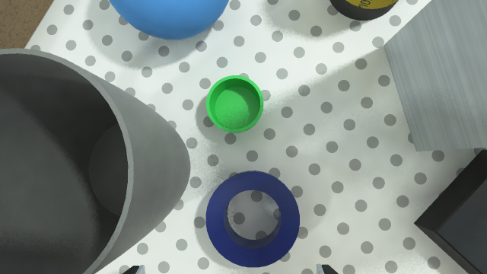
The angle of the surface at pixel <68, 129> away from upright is 6°.
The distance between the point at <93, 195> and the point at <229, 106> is 3.9 inches.
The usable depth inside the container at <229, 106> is 0.6 inches.
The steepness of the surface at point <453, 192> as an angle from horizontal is 90°.
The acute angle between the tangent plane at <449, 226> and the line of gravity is 89°.
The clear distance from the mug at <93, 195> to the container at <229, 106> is 0.8 inches.
